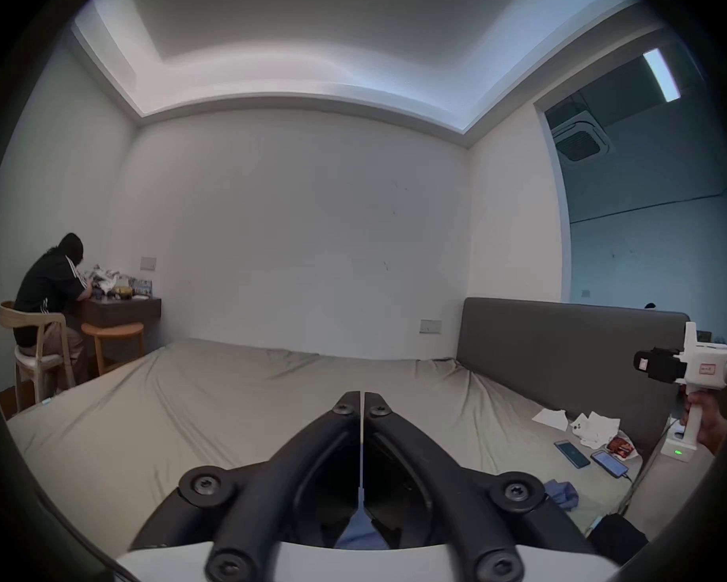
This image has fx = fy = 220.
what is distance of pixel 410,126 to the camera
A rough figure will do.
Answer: 5ft
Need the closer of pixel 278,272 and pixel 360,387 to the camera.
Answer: pixel 360,387
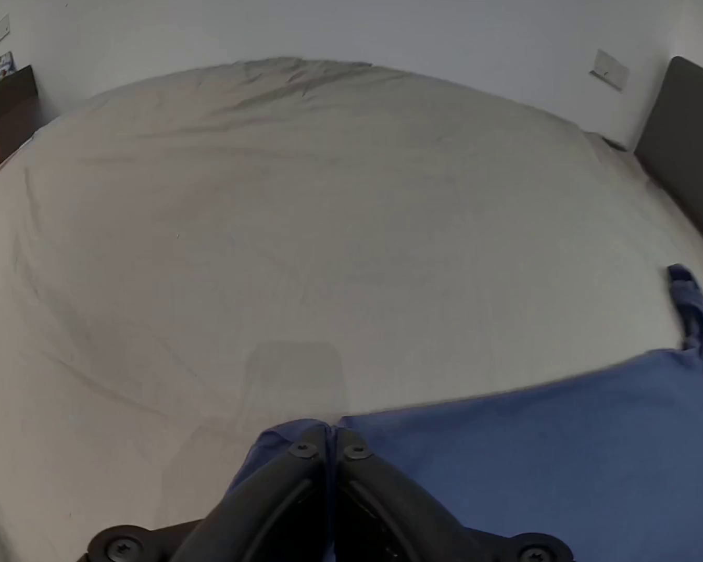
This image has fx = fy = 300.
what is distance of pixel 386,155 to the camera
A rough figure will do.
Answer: 1ft
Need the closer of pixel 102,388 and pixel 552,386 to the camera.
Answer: pixel 102,388
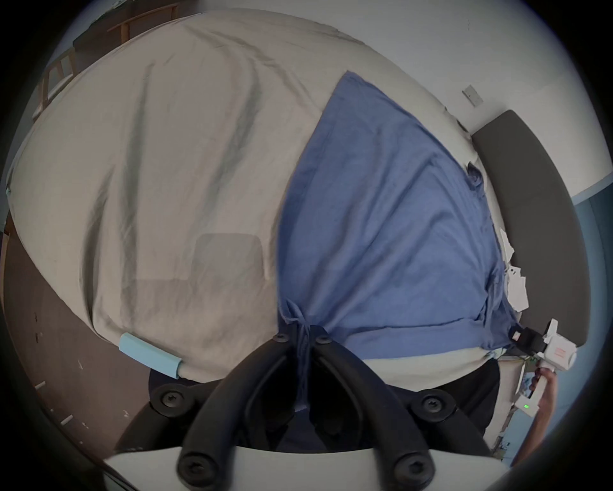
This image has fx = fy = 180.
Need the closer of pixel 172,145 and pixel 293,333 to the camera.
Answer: pixel 293,333
